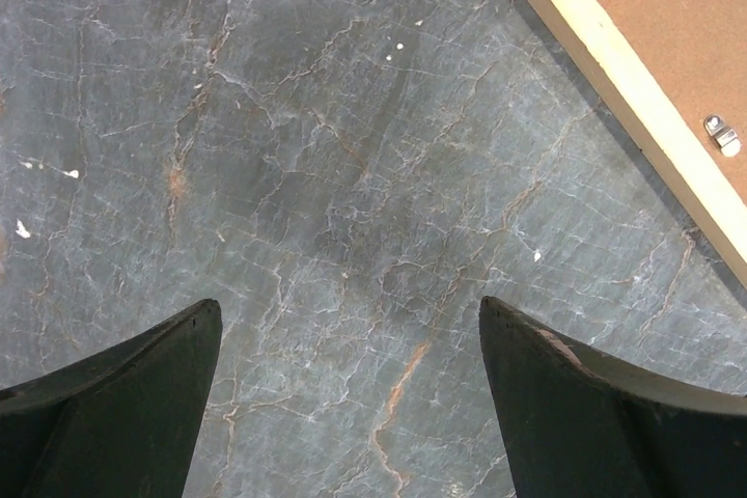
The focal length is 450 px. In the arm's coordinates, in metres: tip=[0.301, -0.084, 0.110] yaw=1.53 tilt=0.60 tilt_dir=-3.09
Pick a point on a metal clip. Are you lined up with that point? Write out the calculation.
Metal clip: pixel (720, 132)
Going straight down, the gripper lands at: (361, 233)
Error right in the image ≈ 0.173 m
Error up in the image ≈ 0.054 m
Image right, in the arm's axes = (cos(yaw), sin(yaw)) = (cos(1.53), sin(1.53)) = (0.041, 0.999)
Image up, in the arm's axes = (-sin(yaw), cos(yaw)) = (-0.999, 0.041)
Move = error right × image right + error up × image up = 0.173 × (0.041, 0.999) + 0.054 × (-0.999, 0.041) = (-0.047, 0.175) m
New position = tip + move = (0.301, -0.084) + (-0.047, 0.175) = (0.254, 0.091) m
Length of the move = √((-0.047)² + 0.175²) = 0.181 m
Lined up (within 0.02 m)? 0.181 ≥ 0.02, so no
